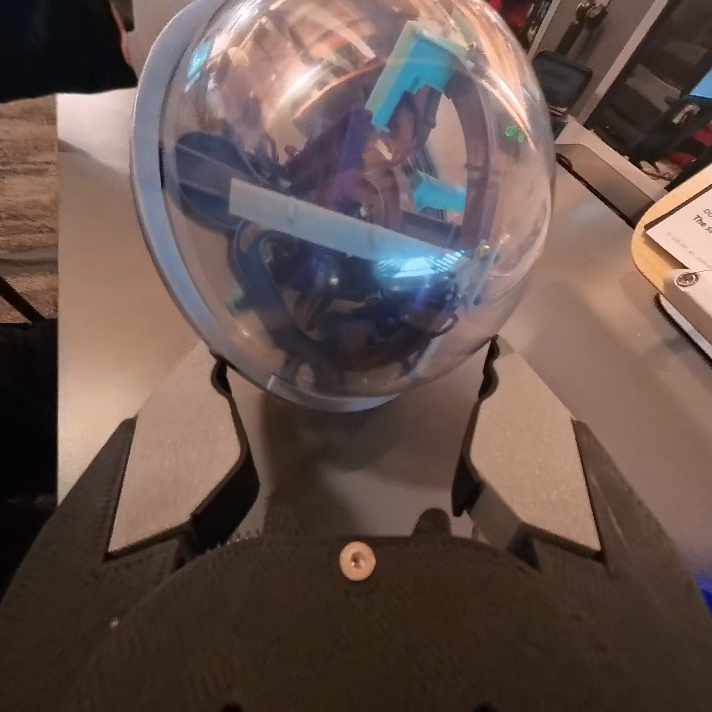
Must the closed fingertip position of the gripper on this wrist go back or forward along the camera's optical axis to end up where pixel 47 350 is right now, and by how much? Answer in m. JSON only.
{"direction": "forward", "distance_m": 0.167}

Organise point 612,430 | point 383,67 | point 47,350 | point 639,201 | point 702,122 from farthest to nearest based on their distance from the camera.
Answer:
point 702,122
point 639,201
point 47,350
point 612,430
point 383,67

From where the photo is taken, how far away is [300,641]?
41 millimetres

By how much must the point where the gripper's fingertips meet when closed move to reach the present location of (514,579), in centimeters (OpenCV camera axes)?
(2.6, 5.0, -10.5)

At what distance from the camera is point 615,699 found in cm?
3.7

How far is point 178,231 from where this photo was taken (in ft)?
0.25

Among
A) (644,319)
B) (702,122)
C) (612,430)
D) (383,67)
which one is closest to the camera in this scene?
(383,67)

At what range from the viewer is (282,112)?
7.3cm

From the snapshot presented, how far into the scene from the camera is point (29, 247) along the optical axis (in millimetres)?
1038

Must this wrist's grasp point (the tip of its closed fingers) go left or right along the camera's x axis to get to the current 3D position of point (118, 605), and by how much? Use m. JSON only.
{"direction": "left", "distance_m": 0.037}

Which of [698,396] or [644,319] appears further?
[644,319]

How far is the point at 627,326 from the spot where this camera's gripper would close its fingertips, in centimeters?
28.3

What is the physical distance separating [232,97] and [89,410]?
161 millimetres

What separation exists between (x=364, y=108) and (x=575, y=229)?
15.16 inches

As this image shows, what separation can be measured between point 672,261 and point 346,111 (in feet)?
1.08

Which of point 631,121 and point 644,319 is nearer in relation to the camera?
point 644,319

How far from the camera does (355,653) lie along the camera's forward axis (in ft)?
0.13

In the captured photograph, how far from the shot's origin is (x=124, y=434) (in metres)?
0.08

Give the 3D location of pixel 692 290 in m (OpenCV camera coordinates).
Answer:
(0.263, -0.051, 0.233)

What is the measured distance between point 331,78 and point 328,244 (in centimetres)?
4.0

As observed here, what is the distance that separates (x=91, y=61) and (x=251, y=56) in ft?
0.84

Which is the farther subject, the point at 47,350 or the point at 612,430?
the point at 47,350

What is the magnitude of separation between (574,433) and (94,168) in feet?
1.16

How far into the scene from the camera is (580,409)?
8.56 inches

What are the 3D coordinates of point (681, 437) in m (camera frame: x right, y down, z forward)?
(0.244, 0.061, 0.224)

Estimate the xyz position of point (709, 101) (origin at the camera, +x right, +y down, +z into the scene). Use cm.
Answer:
(52.2, -37.5, 44.1)

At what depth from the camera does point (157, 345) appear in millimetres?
177
